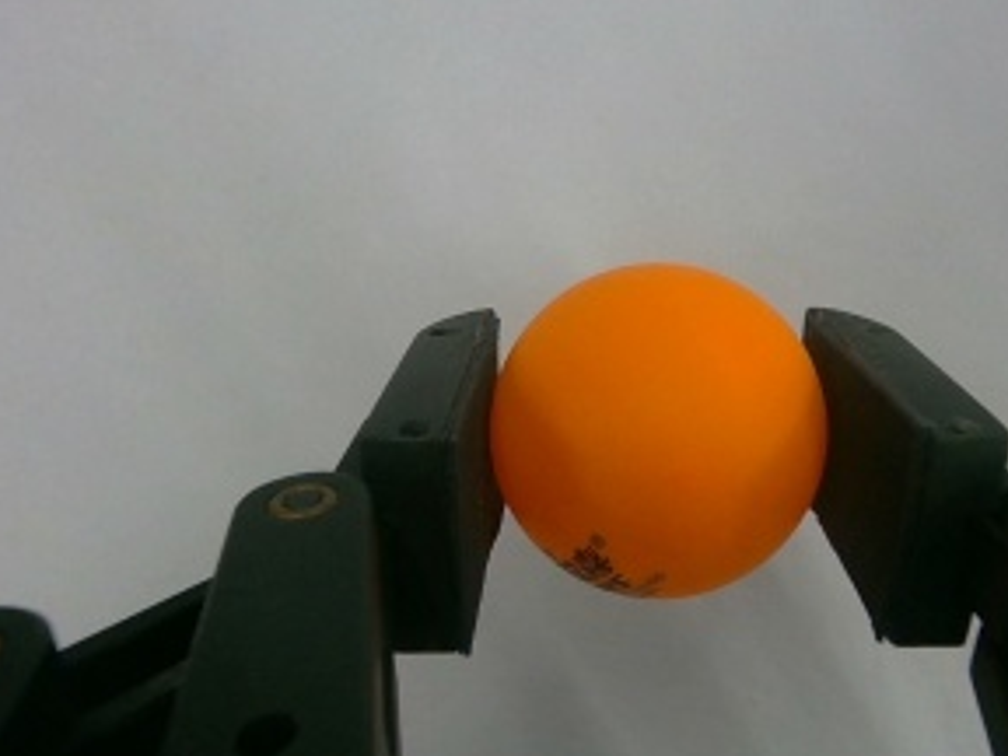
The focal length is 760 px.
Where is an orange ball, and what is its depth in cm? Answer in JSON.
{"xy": [656, 414], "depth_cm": 8.6}
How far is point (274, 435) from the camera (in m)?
0.157
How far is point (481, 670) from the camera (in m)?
0.151
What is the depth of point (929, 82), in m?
0.153
